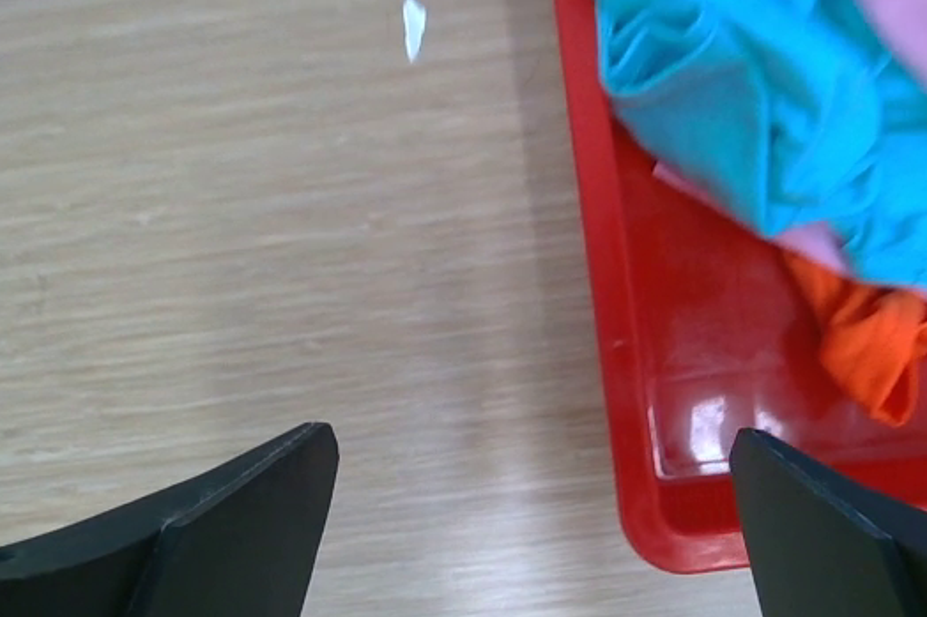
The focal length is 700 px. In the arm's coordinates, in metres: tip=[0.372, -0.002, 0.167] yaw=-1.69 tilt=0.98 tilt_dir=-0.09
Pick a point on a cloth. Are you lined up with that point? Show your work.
Cloth: at (747, 71)
Where the gripper would land if lowered straight down: (551, 440)
Error right in the image: about 0.066 m
Error up in the image: about 0.121 m
Image right, in the arm's axes = (cos(yaw), sin(yaw)) = (cos(-1.69), sin(-1.69)) = (-0.119, -0.993)
Image up, in the arm's axes = (-sin(yaw), cos(yaw)) = (0.993, -0.119)
Move = error right * image right + error up * image up = 0.066 * (-0.119, -0.993) + 0.121 * (0.993, -0.119) = (0.112, -0.080) m
Target = tip + move = (0.372, -0.002) + (0.112, -0.080) = (0.484, -0.082) m
Distance to move = sqrt(0.112^2 + (-0.080)^2) = 0.138 m
Lined up (within 0.02 m)? 0.138 >= 0.02, so no
